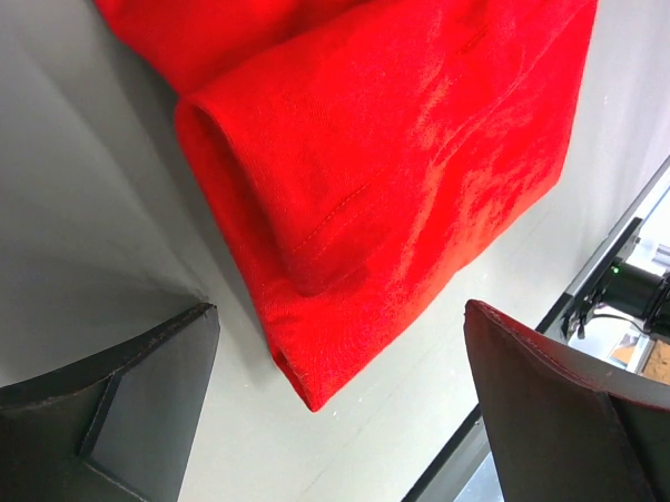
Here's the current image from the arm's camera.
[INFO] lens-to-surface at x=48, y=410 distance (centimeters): 6.5
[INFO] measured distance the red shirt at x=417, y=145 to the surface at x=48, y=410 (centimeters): 11.4
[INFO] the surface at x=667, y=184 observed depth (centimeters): 64.5
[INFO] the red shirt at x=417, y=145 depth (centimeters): 13.5
